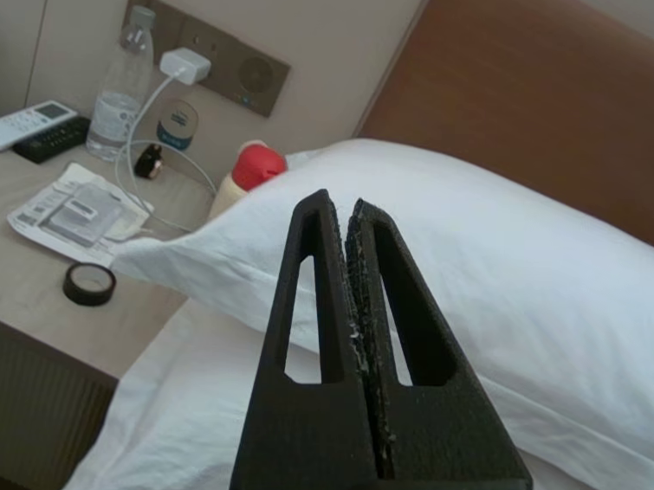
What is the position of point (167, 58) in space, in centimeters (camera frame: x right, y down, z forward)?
(-24.7, -28.9, 85.1)

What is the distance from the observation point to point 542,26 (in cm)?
77.2

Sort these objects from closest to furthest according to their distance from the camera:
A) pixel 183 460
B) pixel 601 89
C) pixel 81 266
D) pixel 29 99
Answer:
pixel 183 460 → pixel 81 266 → pixel 601 89 → pixel 29 99

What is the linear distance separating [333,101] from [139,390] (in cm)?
55.5

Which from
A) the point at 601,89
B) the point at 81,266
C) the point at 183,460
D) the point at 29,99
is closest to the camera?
the point at 183,460

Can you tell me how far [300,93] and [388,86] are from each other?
14.6 cm

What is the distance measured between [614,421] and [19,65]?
102.0 centimetres

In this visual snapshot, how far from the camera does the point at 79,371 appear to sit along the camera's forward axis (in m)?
0.571

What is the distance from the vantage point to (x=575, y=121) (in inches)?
32.04

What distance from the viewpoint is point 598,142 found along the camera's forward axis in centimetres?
82.0

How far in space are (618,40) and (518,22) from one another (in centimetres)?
13.5

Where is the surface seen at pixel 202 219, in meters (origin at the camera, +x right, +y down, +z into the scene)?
(-0.204, -0.042, 0.901)

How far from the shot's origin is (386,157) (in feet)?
2.103

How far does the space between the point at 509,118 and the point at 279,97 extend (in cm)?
36.1

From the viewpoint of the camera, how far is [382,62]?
0.867 meters

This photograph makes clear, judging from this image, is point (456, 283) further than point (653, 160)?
No

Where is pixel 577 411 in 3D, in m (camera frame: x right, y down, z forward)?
(0.218, 0.146, 0.495)

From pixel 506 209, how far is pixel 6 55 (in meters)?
0.871

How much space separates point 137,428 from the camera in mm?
517

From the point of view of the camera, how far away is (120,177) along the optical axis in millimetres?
888

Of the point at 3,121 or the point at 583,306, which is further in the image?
the point at 3,121

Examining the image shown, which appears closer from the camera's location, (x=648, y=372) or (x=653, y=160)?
(x=648, y=372)

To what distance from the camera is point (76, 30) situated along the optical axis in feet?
2.960
